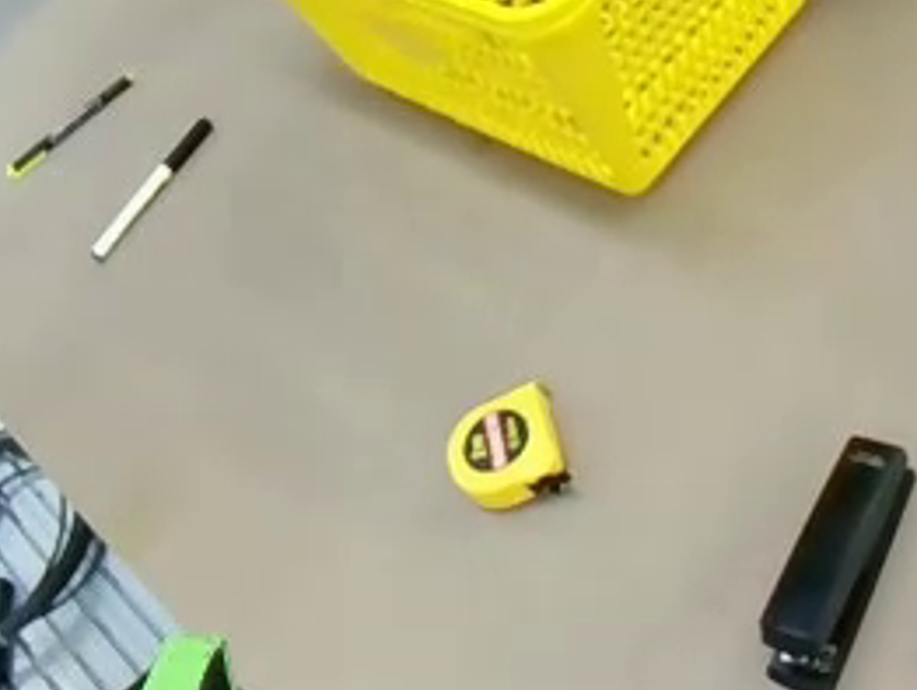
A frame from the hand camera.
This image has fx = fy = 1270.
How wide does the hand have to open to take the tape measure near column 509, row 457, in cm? 5.9
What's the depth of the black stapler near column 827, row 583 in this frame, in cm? 54.4
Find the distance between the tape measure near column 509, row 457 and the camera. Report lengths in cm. 65.8
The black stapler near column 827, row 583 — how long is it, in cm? 11.9
